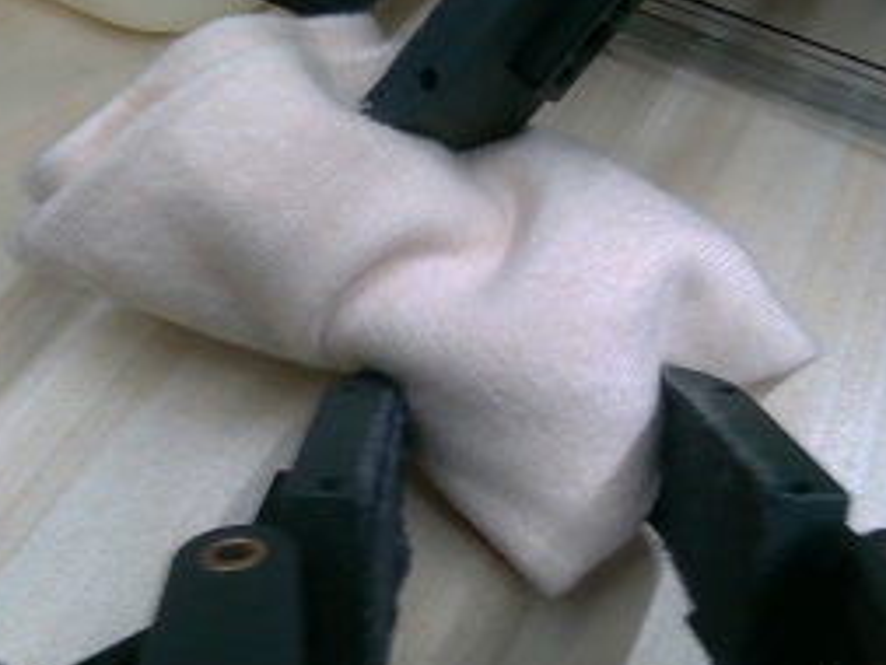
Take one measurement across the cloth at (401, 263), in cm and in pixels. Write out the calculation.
Actual size ~ 7.3 cm
Edges: (128, 91), (655, 423)
Size in the image = sqrt((655 - 128)**2 + (423 - 91)**2) = 623 px
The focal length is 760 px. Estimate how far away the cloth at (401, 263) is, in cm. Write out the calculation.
Distance = focal length * actual size / size in the image = 760 * 7.3 / 623 = 8.9 cm
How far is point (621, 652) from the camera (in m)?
0.105
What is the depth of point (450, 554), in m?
0.109
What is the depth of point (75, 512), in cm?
10.8
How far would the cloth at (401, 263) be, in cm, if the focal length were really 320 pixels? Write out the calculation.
Distance = focal length * actual size / size in the image = 320 * 7.3 / 623 = 3.7 cm
